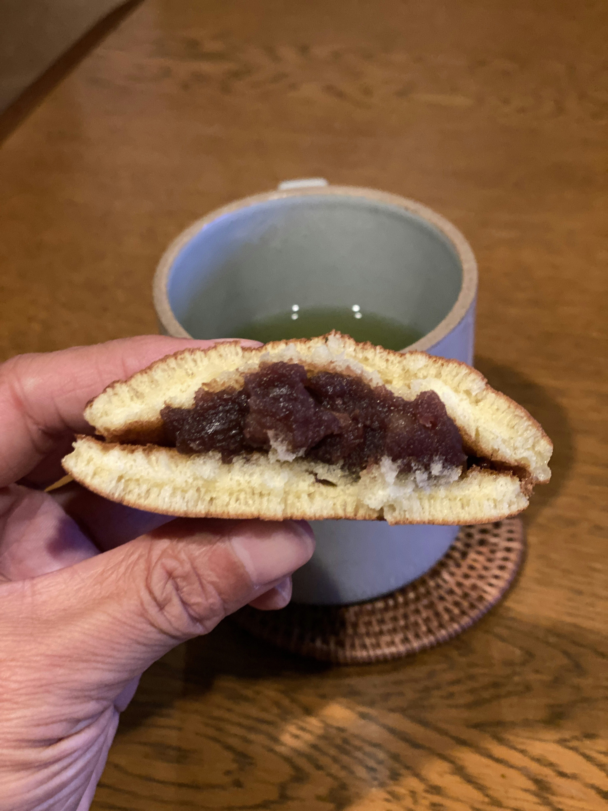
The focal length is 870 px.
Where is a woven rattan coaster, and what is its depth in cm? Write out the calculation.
Pixel: (404, 605)
Endpoints: (278, 646), (521, 559)
Size in pixels = √((521 - 278)² + (646 - 559)²) = 258 px
Actual size ≈ 7.2 cm
Depth = focal length · actual size / size in pixels = 870 · 7.2 / 258 = 24.3 cm
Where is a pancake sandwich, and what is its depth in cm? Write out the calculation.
Pixel: (310, 438)
Endpoints: (79, 438), (549, 446)
Size in pixels = √((549 - 79)² + (446 - 438)²) = 470 px
Actual size ≈ 9.6 cm
Depth = focal length · actual size / size in pixels = 870 · 9.6 / 470 = 17.8 cm
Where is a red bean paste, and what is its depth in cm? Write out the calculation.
Pixel: (316, 421)
Endpoints: (163, 411), (457, 431)
Size in pixels = √((457 - 163)² + (431 - 411)²) = 295 px
Actual size ≈ 6.0 cm
Depth = focal length · actual size / size in pixels = 870 · 6.0 / 295 = 17.7 cm
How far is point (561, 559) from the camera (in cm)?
25.1
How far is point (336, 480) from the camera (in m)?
0.179
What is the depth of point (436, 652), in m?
0.235
